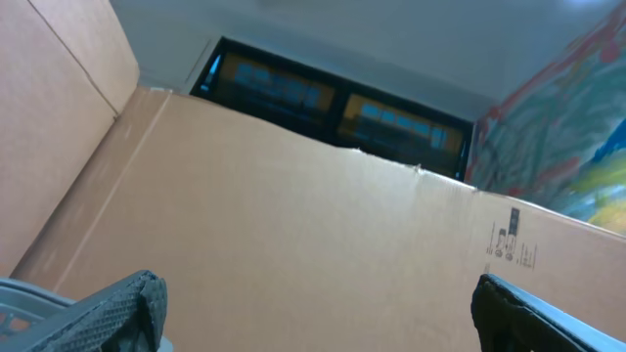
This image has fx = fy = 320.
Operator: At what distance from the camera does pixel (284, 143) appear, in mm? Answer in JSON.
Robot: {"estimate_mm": 764}
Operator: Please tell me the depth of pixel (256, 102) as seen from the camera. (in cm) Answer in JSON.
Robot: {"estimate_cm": 273.3}
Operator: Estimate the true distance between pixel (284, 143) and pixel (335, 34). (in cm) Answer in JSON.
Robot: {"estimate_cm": 197.7}
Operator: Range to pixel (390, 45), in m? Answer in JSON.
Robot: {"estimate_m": 2.381}
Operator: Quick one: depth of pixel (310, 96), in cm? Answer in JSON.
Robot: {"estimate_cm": 278.6}
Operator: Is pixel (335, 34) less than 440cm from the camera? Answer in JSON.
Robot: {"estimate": true}
